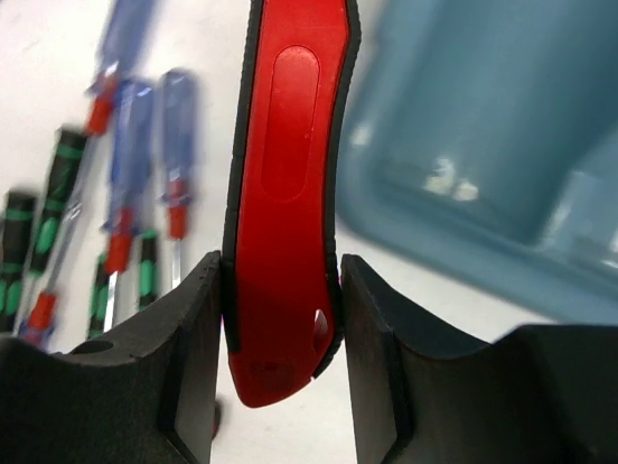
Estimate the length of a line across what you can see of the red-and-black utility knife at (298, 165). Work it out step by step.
Actual size ~ 3.0 cm
Endpoints: (232, 162), (335, 168)
Apparent size = sqrt((335 - 232)**2 + (168 - 162)**2) = 103 px
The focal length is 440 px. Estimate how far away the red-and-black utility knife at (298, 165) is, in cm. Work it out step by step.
Depth = focal length * actual size / apparent size = 440 * 3.0 / 103 = 12.8 cm
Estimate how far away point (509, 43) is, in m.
0.27
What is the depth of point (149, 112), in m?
0.27
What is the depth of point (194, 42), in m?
0.28
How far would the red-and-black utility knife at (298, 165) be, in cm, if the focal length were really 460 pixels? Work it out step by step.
Depth = focal length * actual size / apparent size = 460 * 3.0 / 103 = 13.4 cm
